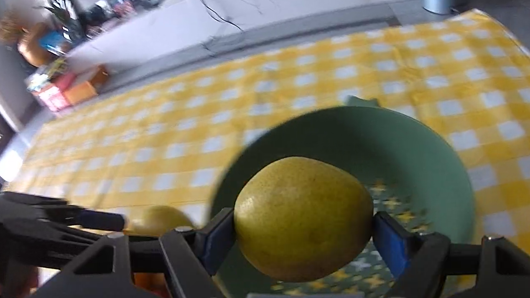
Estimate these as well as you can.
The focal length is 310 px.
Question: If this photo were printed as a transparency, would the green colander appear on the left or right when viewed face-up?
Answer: right

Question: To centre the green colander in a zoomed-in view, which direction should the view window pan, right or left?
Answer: right

